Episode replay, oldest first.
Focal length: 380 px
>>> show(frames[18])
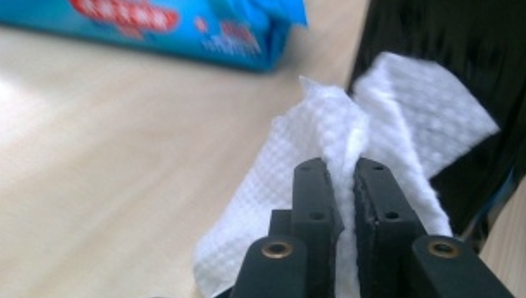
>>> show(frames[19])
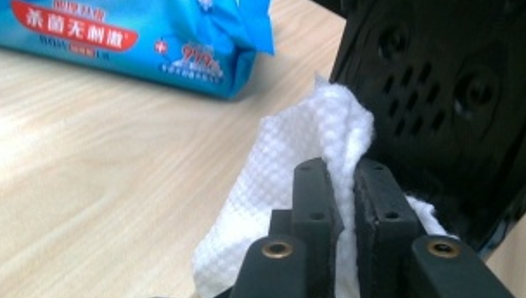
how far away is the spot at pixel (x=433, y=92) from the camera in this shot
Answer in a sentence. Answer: The range from the camera to the spot at pixel (x=433, y=92) is 92 millimeters.
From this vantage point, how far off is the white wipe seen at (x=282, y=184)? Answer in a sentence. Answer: The depth at the white wipe seen at (x=282, y=184) is 124 millimeters.
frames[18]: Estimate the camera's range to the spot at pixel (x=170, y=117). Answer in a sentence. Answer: The distance between the lens and the spot at pixel (x=170, y=117) is 221 millimeters.
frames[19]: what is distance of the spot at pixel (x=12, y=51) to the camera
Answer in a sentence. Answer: The z-distance from the camera to the spot at pixel (x=12, y=51) is 237 millimeters.
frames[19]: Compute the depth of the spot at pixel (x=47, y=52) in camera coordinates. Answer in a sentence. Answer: The spot at pixel (x=47, y=52) appears at a camera distance of 230 millimeters.
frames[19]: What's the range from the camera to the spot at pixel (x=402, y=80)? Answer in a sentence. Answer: The spot at pixel (x=402, y=80) has a depth from the camera of 103 millimeters.
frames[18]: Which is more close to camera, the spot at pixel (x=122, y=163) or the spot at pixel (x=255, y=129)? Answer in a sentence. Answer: For the spot at pixel (x=122, y=163) versus the spot at pixel (x=255, y=129), closer to the camera is the spot at pixel (x=122, y=163).
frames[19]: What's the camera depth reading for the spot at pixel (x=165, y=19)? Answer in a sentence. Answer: From where the picture was taken, the spot at pixel (x=165, y=19) is about 231 millimeters away.
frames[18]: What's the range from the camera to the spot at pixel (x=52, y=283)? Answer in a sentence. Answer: The spot at pixel (x=52, y=283) sits 150 millimeters from the camera.
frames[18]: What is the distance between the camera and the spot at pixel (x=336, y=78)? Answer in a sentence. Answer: The distance between the lens and the spot at pixel (x=336, y=78) is 274 millimeters.
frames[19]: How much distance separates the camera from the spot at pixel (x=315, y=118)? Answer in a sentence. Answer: From the lens, the spot at pixel (x=315, y=118) is about 120 millimeters away.
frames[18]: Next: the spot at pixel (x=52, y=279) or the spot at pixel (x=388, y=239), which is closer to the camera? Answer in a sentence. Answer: Comparing how far the spot at pixel (x=52, y=279) and the spot at pixel (x=388, y=239) are from the camera, the nearer is the spot at pixel (x=388, y=239).
